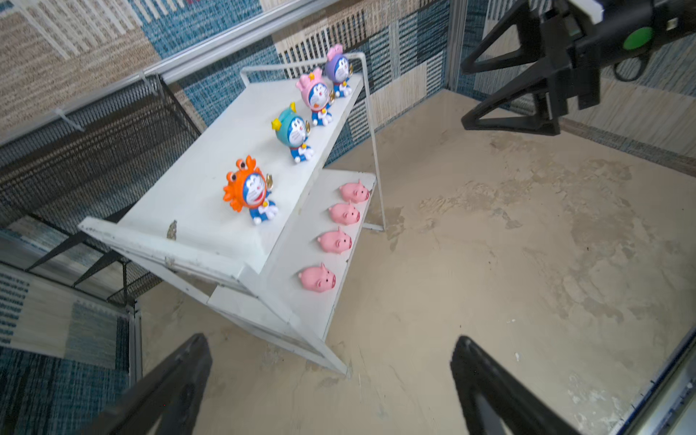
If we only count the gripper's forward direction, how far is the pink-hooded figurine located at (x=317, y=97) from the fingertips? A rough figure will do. 21 cm.
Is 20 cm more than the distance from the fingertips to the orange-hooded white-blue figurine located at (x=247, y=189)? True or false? True.
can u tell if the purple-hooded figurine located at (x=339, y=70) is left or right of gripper Right.
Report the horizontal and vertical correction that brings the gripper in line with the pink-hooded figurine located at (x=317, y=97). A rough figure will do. 1 cm left / 7 cm up.
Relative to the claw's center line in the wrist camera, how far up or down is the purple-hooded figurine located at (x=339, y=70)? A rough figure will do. 10 cm up.
